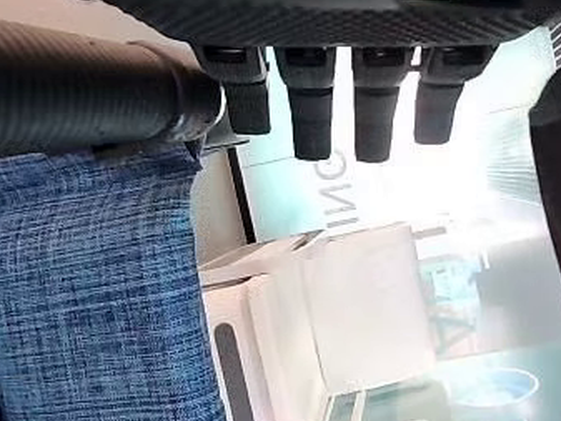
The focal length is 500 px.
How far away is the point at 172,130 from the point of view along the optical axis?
5.08 inches

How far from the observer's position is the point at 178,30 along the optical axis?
0.255ft

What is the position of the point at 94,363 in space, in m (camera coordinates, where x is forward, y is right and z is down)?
(0.208, -0.072, 0.060)

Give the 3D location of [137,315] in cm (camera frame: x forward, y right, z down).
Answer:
(20.2, -5.4, 4.0)

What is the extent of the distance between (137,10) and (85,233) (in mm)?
156

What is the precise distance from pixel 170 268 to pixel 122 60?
104 mm

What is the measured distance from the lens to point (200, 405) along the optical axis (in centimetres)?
19.6

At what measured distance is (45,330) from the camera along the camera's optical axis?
215 mm

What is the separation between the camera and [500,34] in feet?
0.22

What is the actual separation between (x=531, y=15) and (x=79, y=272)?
192 mm

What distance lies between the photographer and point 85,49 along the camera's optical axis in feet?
0.34

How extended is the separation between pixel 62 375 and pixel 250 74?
0.16 metres

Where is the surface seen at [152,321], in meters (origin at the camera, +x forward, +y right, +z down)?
(0.200, -0.048, 0.042)

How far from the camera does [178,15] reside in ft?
0.23

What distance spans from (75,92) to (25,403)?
0.559 feet

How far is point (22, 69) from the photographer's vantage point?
8.6cm

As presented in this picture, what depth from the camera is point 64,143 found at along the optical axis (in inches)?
3.96
